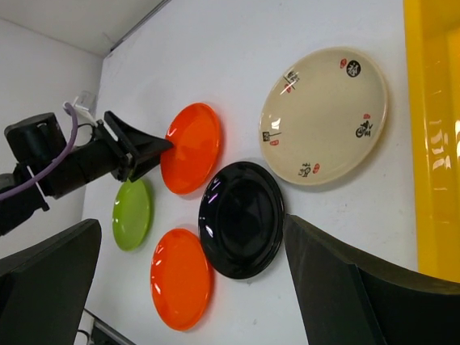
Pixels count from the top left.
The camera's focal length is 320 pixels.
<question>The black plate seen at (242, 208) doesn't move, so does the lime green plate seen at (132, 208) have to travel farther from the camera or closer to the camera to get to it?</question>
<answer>closer</answer>
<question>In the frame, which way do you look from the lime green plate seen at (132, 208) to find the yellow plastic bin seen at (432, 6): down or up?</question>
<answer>up</answer>
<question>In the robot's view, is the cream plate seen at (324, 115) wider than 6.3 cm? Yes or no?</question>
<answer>Yes.</answer>
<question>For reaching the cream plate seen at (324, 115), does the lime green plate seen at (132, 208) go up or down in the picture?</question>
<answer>up</answer>
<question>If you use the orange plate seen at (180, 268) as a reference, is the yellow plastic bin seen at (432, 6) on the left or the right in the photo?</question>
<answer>right</answer>
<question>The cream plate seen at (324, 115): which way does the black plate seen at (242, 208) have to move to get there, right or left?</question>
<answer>right</answer>
